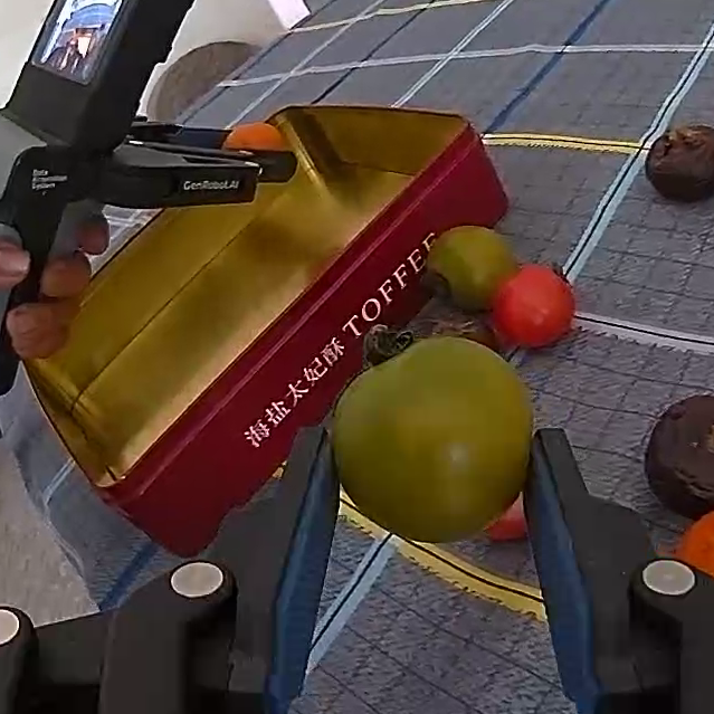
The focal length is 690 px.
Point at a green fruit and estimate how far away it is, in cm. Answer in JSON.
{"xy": [435, 428], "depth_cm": 10.2}
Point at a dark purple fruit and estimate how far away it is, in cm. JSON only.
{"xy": [708, 458], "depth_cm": 17.8}
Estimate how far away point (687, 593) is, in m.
0.068
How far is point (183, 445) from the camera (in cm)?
24.3
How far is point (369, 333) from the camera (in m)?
0.294
